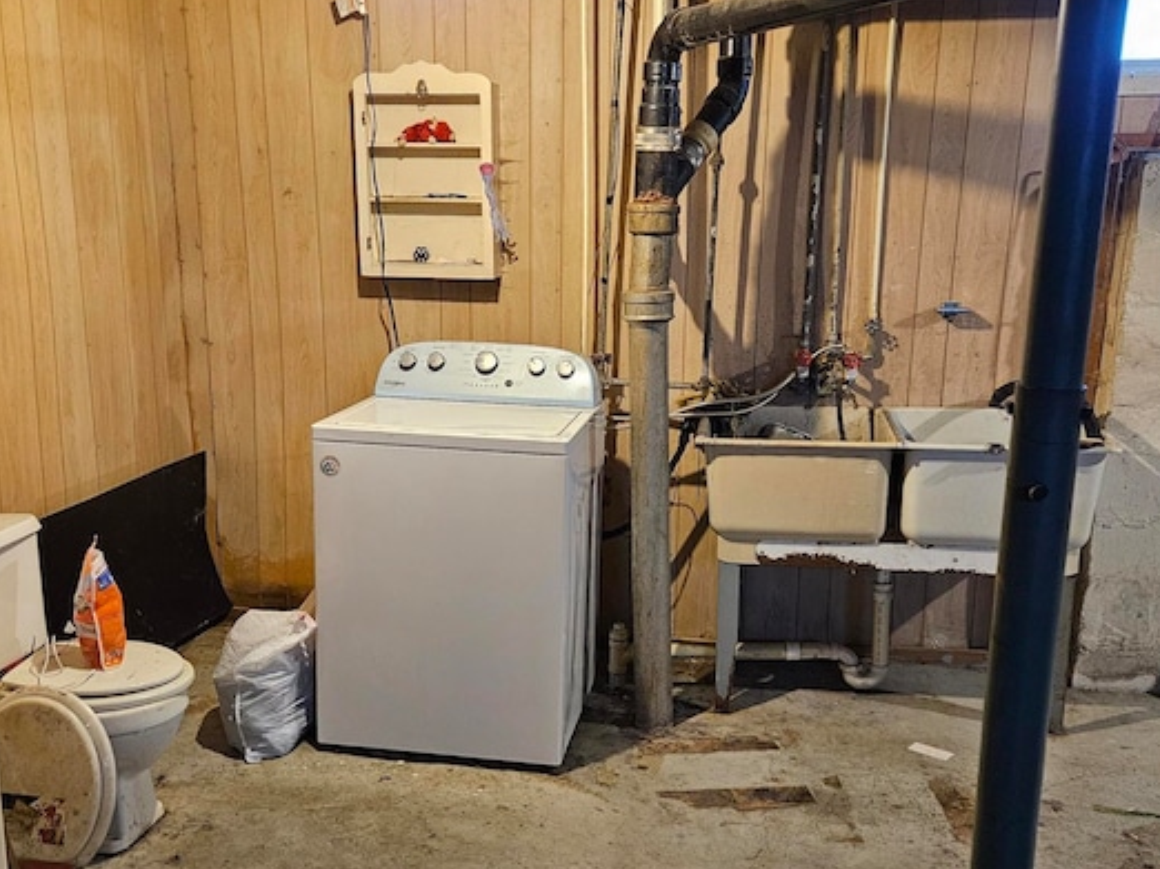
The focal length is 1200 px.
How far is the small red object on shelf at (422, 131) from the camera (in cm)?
370.9
